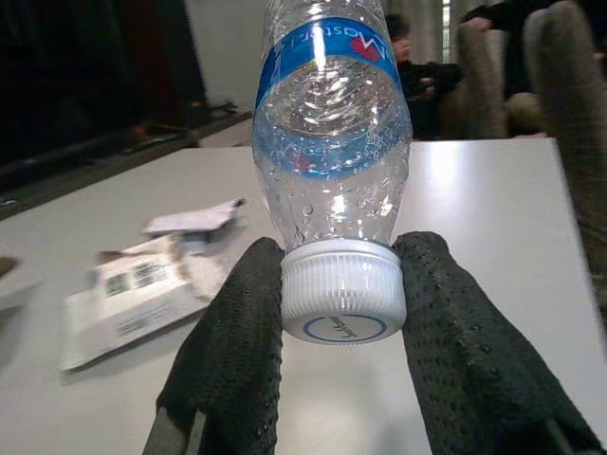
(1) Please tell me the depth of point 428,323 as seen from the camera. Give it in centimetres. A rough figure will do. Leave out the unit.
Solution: 7
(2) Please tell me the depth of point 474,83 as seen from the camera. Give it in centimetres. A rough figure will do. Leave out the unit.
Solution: 95
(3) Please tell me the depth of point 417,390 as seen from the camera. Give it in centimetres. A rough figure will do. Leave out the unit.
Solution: 8
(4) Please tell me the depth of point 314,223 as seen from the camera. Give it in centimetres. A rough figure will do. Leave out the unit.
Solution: 10
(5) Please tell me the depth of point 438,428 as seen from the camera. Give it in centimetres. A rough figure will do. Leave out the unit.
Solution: 7
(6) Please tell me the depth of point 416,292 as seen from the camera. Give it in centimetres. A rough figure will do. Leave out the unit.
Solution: 8
